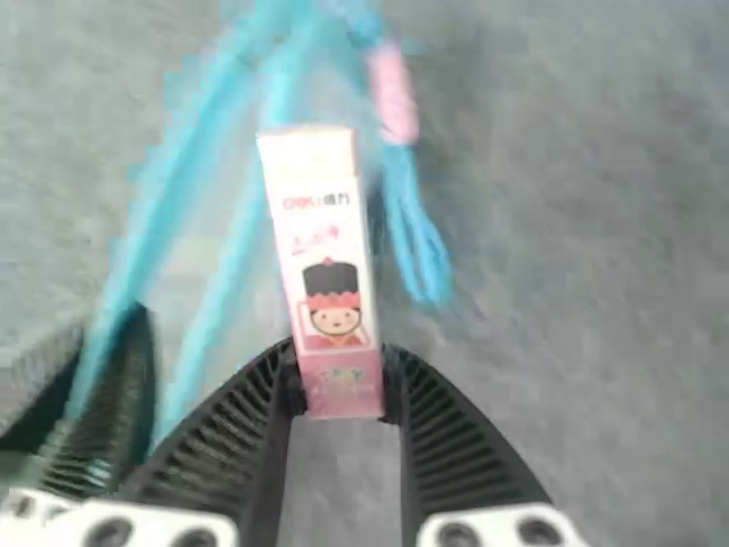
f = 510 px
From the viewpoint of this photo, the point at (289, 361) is 124 millimetres away.
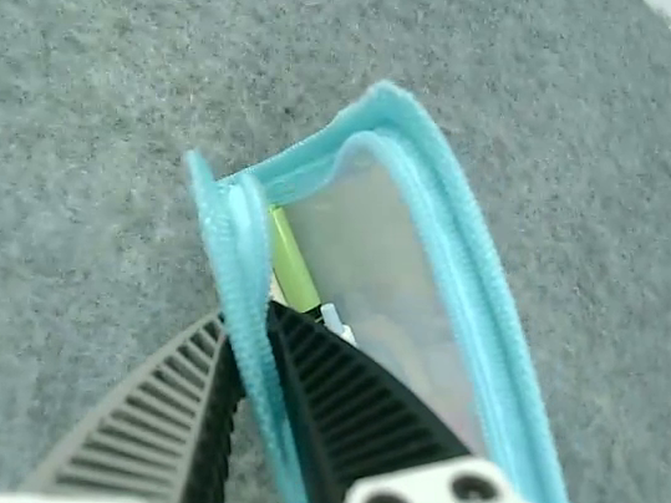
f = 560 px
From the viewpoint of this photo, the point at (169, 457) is 85 millimetres away.
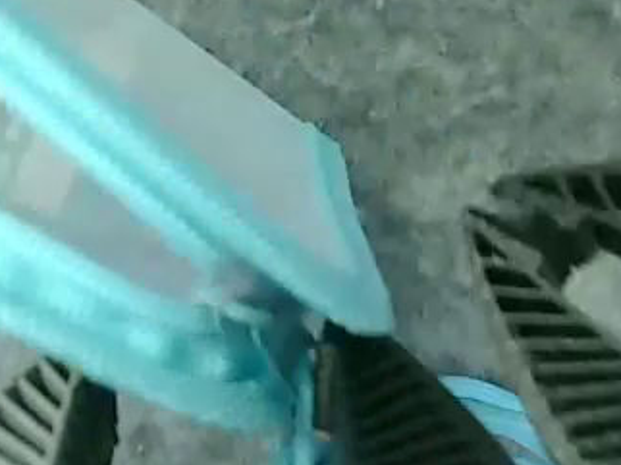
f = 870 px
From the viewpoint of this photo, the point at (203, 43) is 203 millimetres away.
